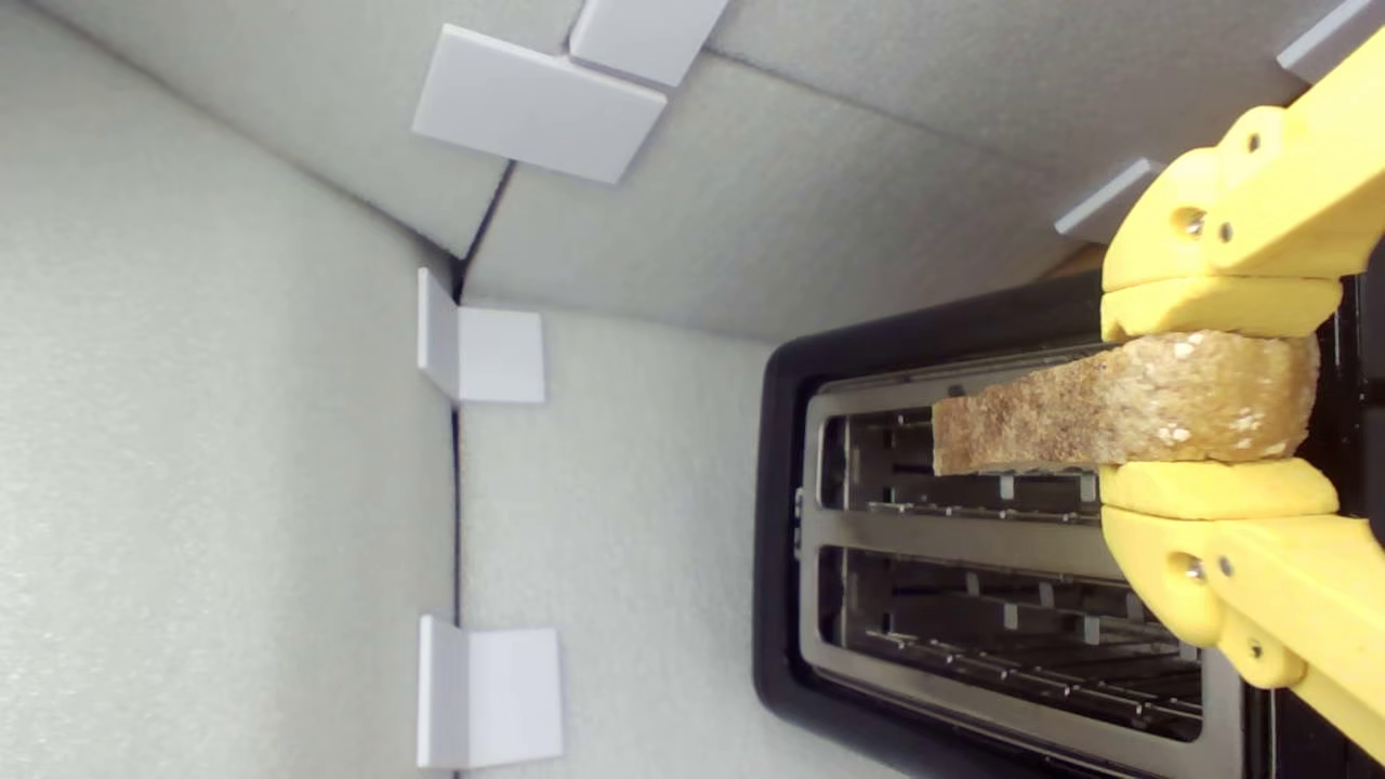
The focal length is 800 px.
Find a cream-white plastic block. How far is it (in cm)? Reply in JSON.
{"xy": [522, 106], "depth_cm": 46.7}
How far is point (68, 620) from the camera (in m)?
0.28
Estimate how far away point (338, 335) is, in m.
0.46
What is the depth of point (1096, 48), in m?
0.47
